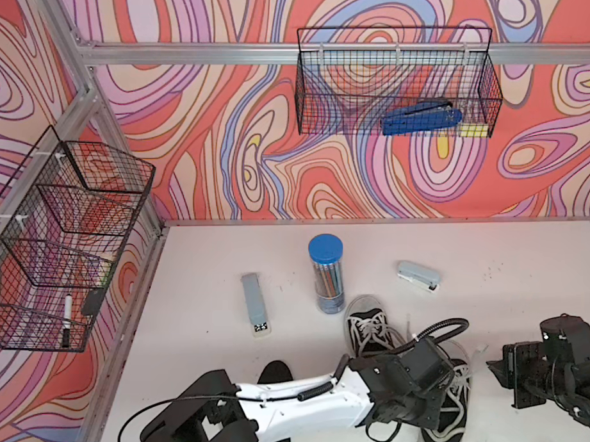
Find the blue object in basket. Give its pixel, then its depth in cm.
(443, 114), 88.2 cm
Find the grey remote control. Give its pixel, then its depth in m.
(257, 310), 0.976 m
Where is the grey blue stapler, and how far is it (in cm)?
(425, 278), 106.4 cm
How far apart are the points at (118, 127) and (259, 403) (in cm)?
81.9
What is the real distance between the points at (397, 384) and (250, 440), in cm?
26.4
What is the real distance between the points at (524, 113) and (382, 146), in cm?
32.2
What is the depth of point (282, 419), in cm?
49.1
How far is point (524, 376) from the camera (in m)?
0.726
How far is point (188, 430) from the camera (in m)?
0.487
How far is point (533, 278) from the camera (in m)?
1.117
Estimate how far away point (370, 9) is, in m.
0.877
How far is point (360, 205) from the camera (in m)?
1.236
